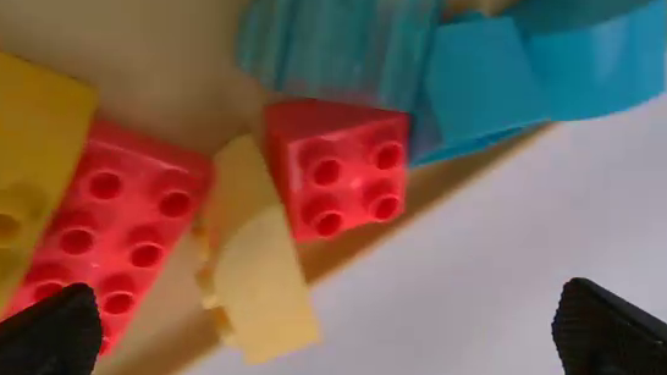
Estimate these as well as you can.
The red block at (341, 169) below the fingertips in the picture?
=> No.
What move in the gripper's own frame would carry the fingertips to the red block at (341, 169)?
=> 0.3 cm right, 1.3 cm up and 3.3 cm forward to get there.
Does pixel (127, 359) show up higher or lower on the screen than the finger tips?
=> In the frame, pixel (127, 359) appears lower than the finger tips.
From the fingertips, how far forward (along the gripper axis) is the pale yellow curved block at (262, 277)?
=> 1.7 cm along the approach axis.
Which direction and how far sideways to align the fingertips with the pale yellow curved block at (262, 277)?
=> Approximately 1.6 cm left.
